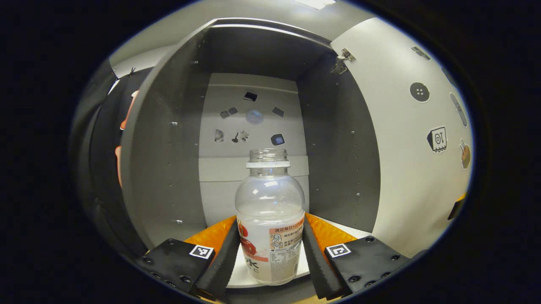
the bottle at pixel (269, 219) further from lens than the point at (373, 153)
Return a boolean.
false
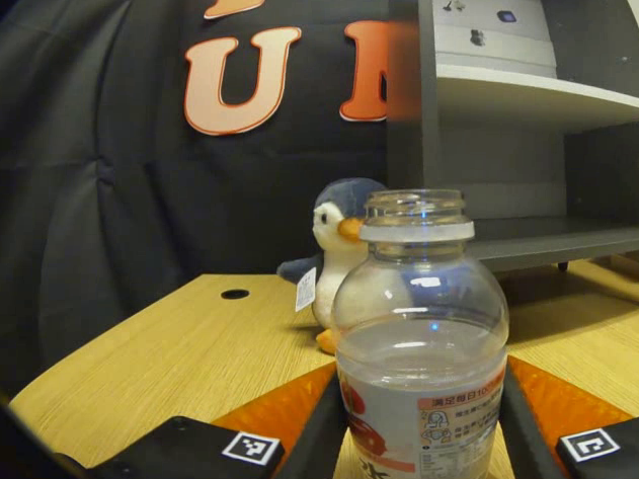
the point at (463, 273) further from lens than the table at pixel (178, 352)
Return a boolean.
false
